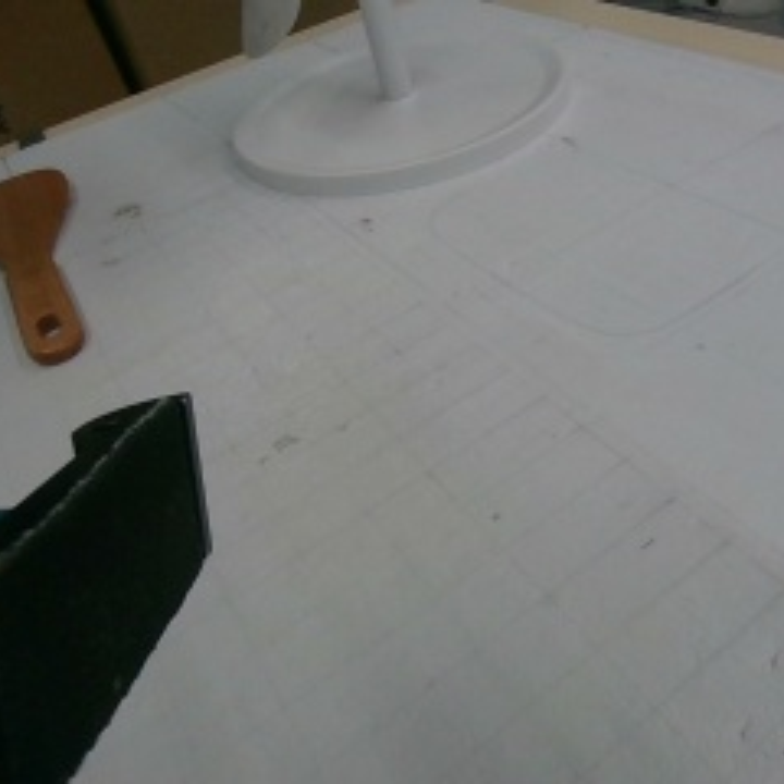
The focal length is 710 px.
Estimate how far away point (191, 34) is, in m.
1.775
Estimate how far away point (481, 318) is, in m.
0.282
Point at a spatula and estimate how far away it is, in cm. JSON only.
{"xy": [1, 223], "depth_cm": 40.8}
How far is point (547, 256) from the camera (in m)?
0.306
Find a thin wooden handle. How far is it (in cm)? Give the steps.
Pixel: (44, 305)
Endpoints: (16, 320), (72, 302)
Size in the image = √((72 − 16)² + (320 − 302)²) = 59 px
True size ≈ 2.6 cm
Depth = focal length × true size ÷ size in the image = 710 × 2.6 ÷ 59 = 31.3 cm
